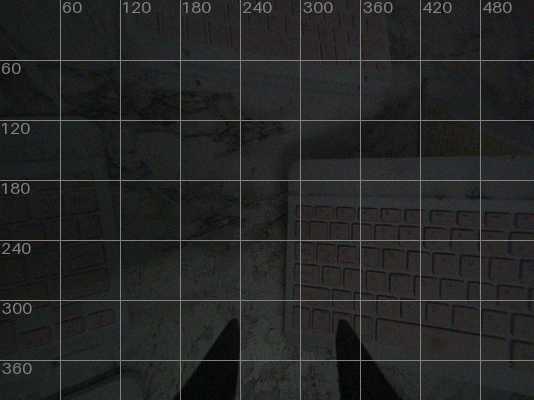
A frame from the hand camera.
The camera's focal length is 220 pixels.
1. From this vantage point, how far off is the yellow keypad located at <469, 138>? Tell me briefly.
About 27.9 centimeters from the camera.
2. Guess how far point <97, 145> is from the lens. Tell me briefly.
16.4 centimeters, roughly.
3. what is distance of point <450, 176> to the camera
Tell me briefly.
Point <450, 176> sits about 14.2 centimeters away.
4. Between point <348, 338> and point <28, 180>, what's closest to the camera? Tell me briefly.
Point <348, 338> is nearer the lens.
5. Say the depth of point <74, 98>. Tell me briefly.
Roughly 16.6 centimeters from the viewpoint.
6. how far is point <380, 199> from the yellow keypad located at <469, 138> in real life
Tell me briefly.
Roughly 23.7 centimeters.
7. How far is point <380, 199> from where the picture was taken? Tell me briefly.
It's 15.7 centimeters away.
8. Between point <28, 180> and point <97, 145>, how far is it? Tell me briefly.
Best guess: 4.2 centimeters.
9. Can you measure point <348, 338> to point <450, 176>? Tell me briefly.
Somewhere around 13.2 centimeters.
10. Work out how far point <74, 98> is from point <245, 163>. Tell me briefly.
roughly 12.3 centimeters
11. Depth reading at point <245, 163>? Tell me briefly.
19.4 centimeters or so.
